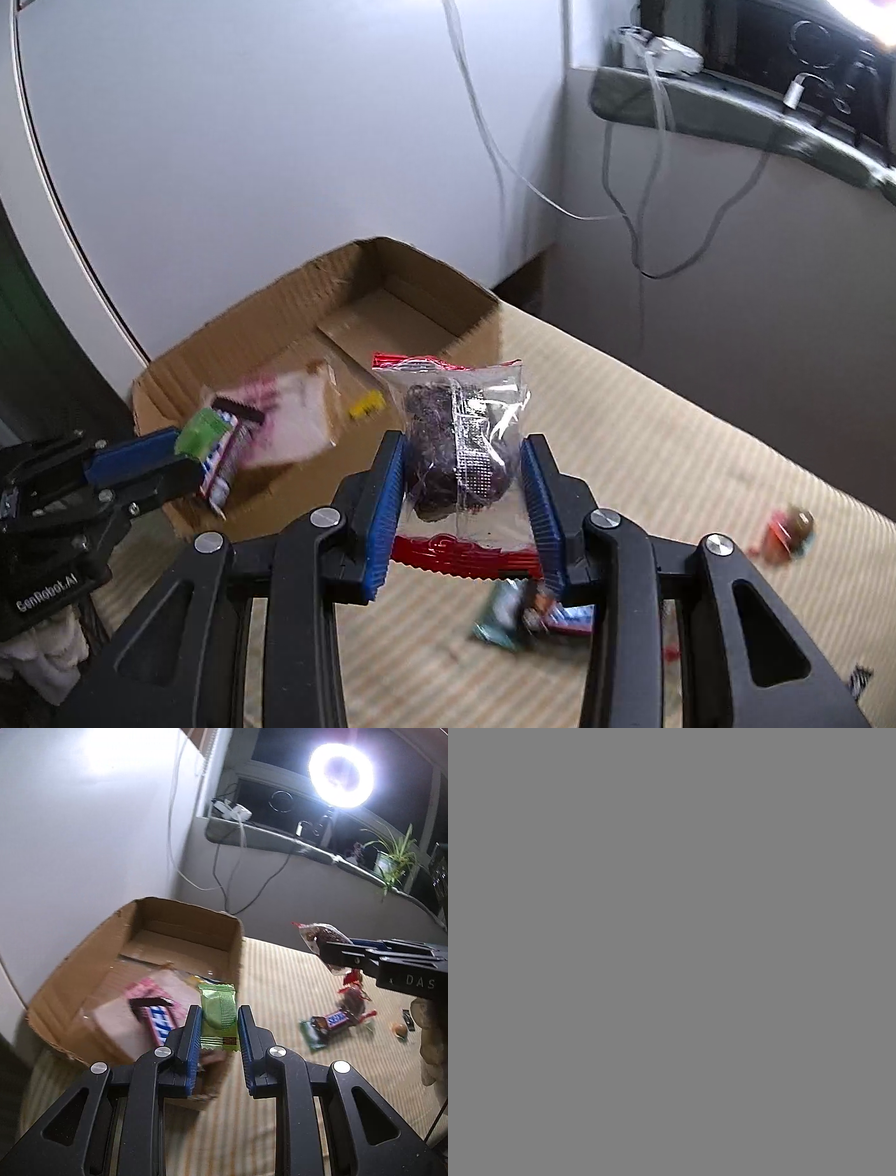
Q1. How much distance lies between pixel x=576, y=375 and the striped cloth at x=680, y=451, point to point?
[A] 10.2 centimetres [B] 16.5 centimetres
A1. [A] 10.2 centimetres

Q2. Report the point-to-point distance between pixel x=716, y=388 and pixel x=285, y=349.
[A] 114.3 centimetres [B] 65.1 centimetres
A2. [B] 65.1 centimetres

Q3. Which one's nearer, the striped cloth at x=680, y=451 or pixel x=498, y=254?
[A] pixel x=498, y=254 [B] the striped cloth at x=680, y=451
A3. [B] the striped cloth at x=680, y=451

